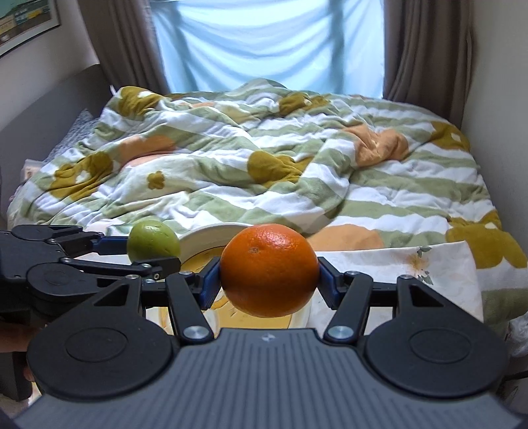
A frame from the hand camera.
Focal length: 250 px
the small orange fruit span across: 4.8 centimetres
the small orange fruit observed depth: 10.8 centimetres
